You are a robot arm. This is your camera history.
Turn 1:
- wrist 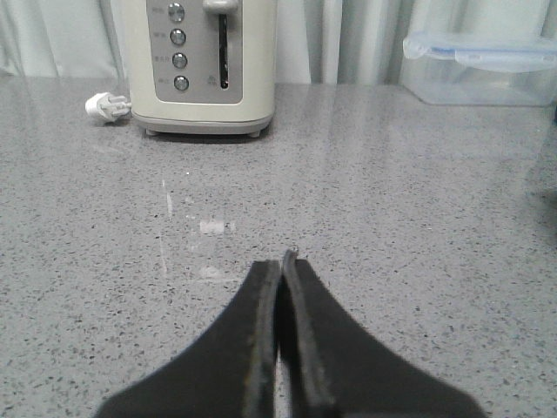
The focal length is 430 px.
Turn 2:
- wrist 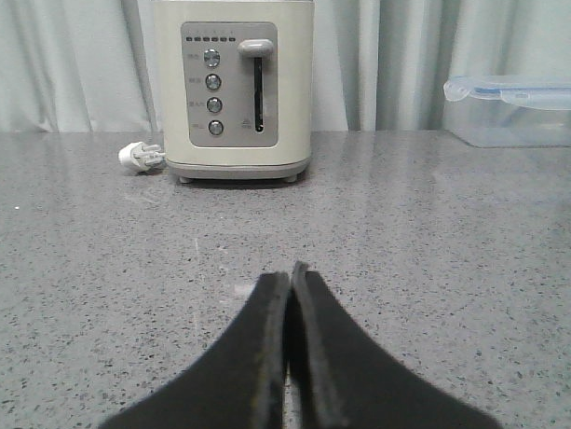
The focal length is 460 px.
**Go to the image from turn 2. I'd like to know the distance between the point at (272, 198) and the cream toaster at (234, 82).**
I'd say 11.1 cm.

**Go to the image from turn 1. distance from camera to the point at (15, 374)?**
I'd estimate 19.7 cm.

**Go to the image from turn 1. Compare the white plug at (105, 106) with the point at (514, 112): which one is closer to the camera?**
The white plug at (105, 106) is closer to the camera.

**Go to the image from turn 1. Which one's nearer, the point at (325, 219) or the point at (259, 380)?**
The point at (259, 380) is nearer.

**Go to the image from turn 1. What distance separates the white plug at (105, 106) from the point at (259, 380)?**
It comes to 44.8 cm.

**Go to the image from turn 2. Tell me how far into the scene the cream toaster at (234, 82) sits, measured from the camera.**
Roughly 40.4 cm.

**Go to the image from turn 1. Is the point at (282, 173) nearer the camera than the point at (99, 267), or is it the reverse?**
The point at (99, 267) is closer.

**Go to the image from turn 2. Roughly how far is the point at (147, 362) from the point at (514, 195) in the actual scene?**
36.3 cm or so.

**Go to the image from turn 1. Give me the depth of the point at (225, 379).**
Roughly 6.4 cm from the viewpoint.

